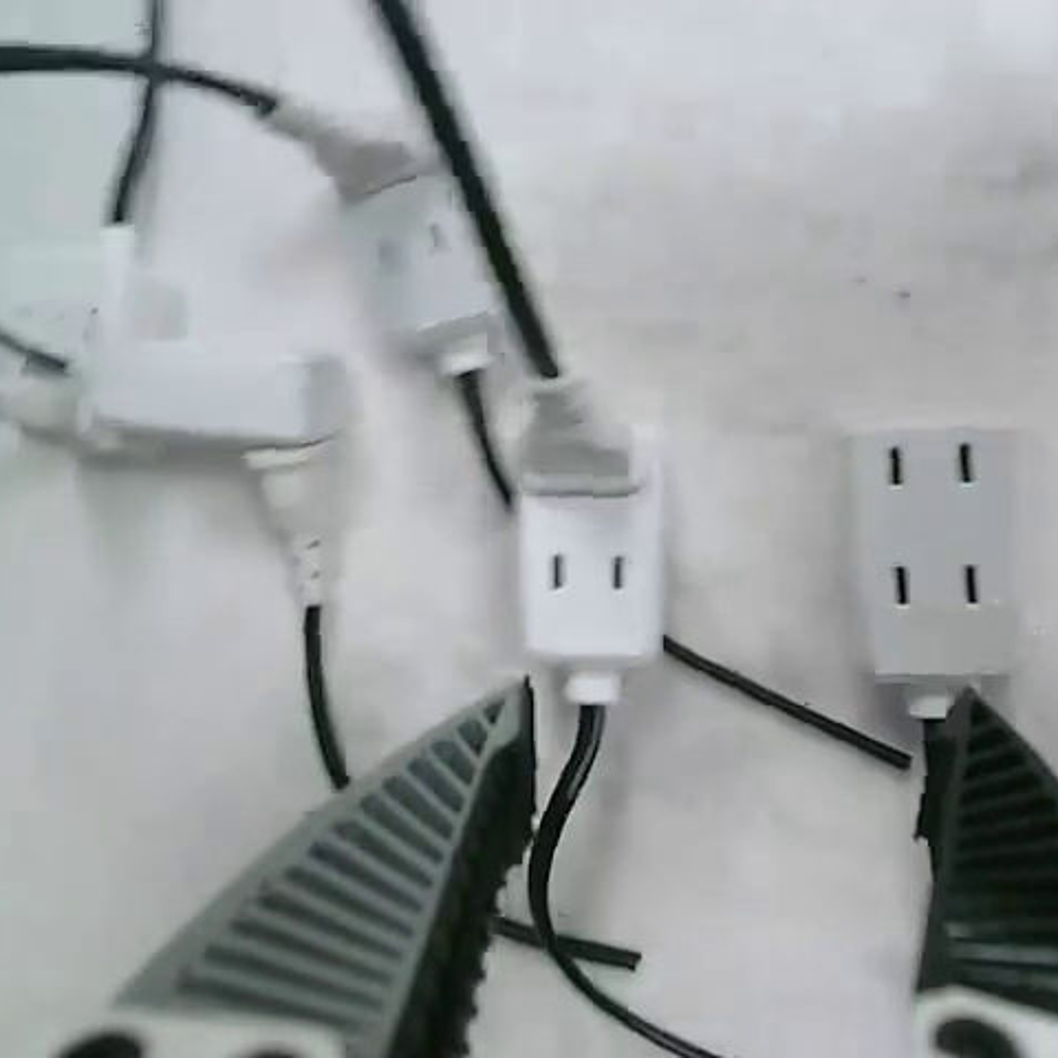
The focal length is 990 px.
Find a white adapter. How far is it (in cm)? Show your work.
Location: (933, 490)
Endpoints: (931, 431), (934, 717)
Apparent size = √((934 - 931)² + (717 - 431)²) = 286 px
Actual size ≈ 5.8 cm
Depth = focal length · actual size / apparent size = 990 · 5.8 / 286 = 20.1 cm
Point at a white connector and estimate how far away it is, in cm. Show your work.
Location: (589, 501)
Endpoints: (521, 542), (664, 542)
Apparent size = 664 - 521 = 143 px
Actual size ≈ 2.8 cm
Depth = focal length · actual size / apparent size = 990 · 2.8 / 143 = 19.4 cm
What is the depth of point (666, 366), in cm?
21.8
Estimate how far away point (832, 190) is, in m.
0.206
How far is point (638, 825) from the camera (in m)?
0.220
